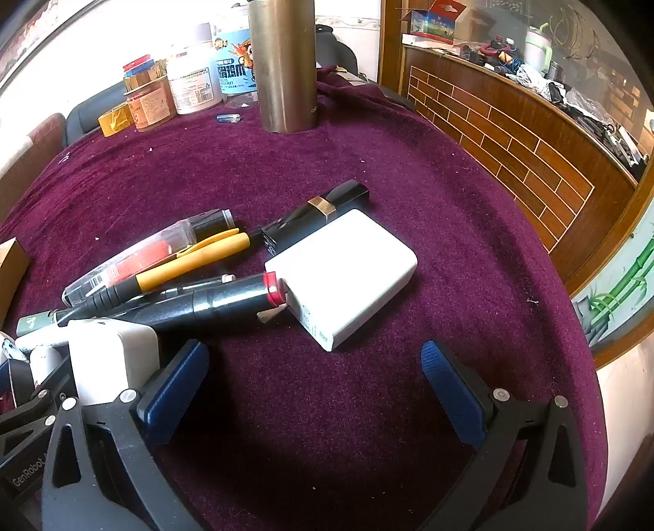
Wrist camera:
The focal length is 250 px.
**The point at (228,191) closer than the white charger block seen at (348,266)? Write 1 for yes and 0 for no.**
0

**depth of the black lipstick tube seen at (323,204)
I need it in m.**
0.143

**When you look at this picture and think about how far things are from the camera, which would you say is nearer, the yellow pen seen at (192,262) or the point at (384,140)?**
yellow pen seen at (192,262)

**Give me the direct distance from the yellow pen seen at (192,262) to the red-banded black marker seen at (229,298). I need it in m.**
0.045

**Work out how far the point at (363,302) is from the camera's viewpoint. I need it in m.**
0.098

